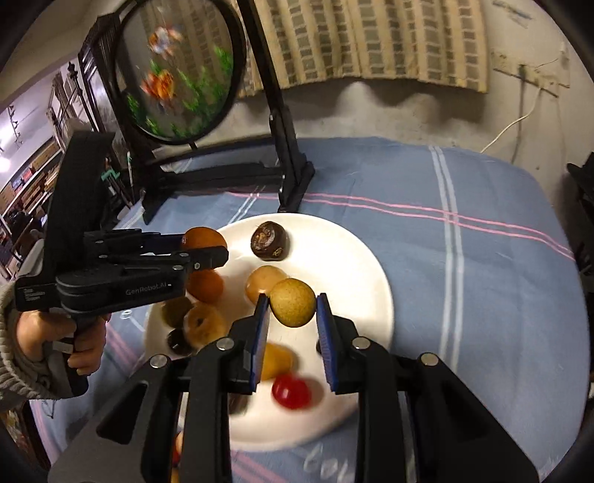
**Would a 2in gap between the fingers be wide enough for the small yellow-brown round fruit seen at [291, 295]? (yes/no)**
Yes

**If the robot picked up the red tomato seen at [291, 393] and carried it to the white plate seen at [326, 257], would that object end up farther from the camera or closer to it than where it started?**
farther

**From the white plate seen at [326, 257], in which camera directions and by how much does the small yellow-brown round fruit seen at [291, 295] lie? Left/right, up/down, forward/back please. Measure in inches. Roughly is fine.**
1 left, 0 down, 5 back

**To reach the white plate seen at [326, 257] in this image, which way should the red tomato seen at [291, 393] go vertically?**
up

